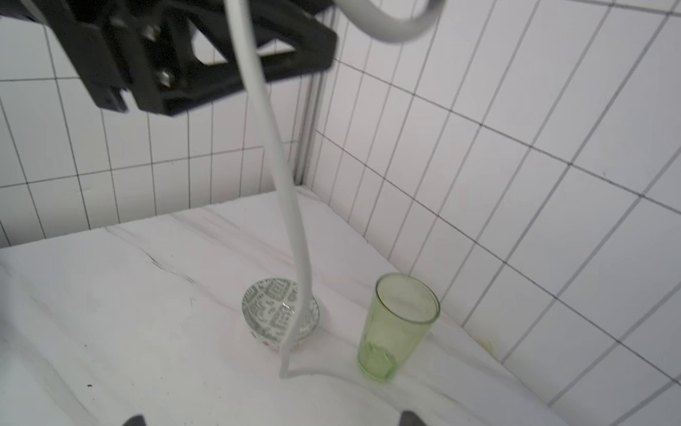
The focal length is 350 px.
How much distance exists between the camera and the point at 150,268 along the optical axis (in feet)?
1.87

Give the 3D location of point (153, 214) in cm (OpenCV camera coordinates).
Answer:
(-42.6, 0.1, 72.3)

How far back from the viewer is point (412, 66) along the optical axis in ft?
2.19

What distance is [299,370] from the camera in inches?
19.68

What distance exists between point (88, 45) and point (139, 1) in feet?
0.08

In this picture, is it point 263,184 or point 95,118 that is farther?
point 263,184

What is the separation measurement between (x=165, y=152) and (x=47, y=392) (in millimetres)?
453

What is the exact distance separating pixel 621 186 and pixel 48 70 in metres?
0.81

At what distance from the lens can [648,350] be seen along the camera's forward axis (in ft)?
1.63

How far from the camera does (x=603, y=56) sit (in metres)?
0.49

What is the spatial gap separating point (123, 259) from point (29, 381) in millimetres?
238

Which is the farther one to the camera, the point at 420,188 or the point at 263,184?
the point at 263,184

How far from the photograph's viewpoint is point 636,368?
506 millimetres

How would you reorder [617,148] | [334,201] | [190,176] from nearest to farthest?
[617,148] < [190,176] < [334,201]

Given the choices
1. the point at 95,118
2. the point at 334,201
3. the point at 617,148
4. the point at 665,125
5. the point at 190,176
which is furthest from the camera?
the point at 334,201

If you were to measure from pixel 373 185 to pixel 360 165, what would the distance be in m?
0.05

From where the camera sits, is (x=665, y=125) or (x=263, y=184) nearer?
(x=665, y=125)

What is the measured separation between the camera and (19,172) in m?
0.51

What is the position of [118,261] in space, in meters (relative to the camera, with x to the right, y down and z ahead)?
(-0.404, 0.082, 0.563)

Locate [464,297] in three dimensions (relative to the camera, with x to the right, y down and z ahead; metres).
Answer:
(0.210, 0.142, 0.661)

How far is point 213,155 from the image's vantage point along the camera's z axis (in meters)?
0.75

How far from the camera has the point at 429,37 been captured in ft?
2.08

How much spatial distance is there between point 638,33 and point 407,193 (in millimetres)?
347
